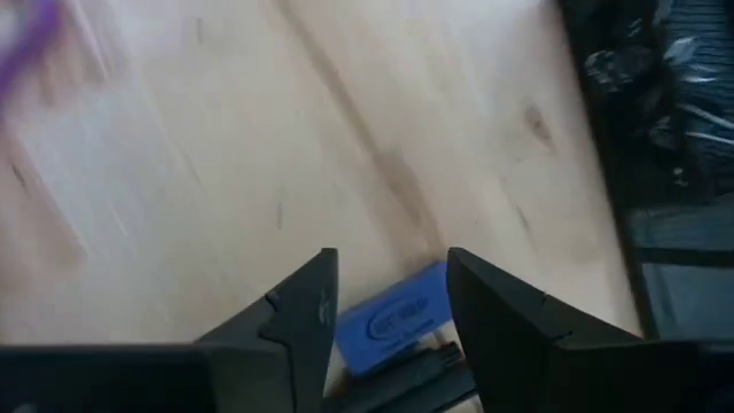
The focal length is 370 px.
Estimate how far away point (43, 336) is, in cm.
11.9
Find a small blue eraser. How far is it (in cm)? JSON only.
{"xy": [401, 314], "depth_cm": 13.8}
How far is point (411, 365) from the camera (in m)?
0.141
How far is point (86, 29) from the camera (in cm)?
12.8
